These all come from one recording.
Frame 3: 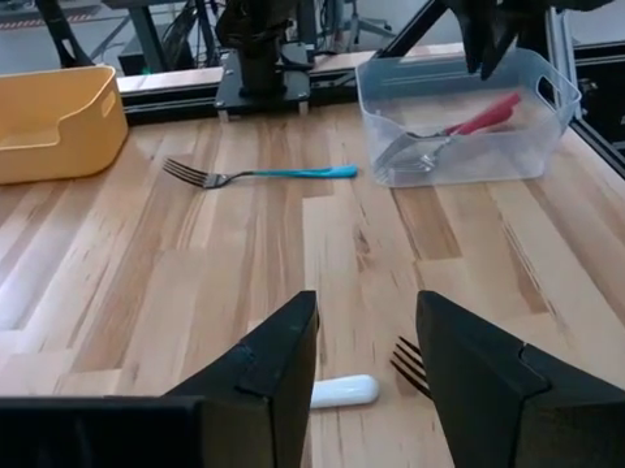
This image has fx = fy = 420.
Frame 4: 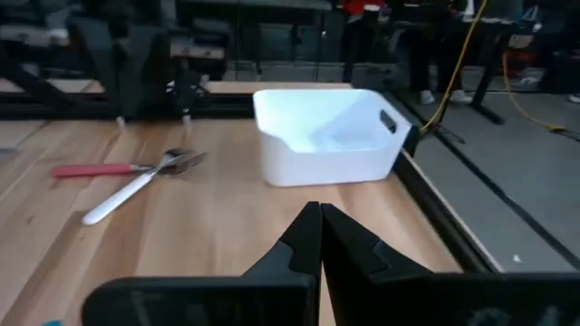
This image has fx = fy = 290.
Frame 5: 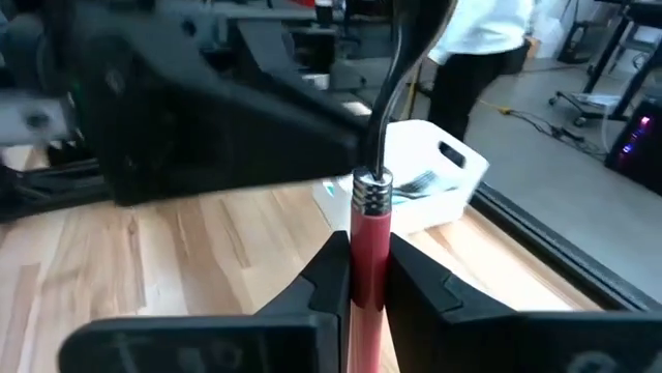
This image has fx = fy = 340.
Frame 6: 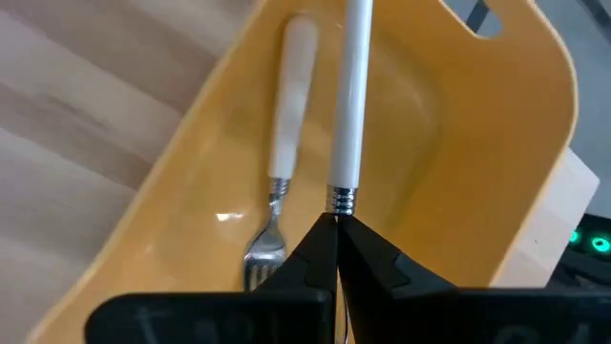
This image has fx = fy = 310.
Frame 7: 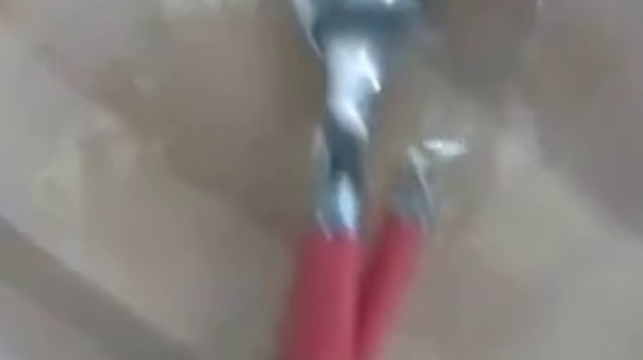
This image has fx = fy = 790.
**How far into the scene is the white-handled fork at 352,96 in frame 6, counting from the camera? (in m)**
0.099

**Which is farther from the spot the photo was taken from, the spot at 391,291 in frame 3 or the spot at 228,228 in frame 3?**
spot at 228,228 in frame 3

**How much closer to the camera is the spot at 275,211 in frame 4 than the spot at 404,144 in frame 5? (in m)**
0.144

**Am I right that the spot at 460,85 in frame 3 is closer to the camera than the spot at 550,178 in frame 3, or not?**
No.

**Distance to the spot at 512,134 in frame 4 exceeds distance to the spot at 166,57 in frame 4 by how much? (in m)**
2.212

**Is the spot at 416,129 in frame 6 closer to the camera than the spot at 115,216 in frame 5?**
Yes.

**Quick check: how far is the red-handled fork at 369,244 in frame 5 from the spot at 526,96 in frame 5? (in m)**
4.066

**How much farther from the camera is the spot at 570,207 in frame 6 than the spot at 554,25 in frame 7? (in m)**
0.082

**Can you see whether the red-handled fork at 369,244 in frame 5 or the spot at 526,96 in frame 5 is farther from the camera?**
spot at 526,96 in frame 5

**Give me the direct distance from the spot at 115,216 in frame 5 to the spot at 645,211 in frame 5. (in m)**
2.690

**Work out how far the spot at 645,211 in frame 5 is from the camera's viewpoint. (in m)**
2.022

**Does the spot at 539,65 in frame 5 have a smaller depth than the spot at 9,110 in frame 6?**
No.

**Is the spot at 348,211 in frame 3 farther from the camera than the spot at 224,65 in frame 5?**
Yes.

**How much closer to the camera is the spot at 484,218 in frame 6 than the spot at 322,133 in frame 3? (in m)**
0.372

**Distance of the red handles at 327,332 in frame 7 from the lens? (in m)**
0.165

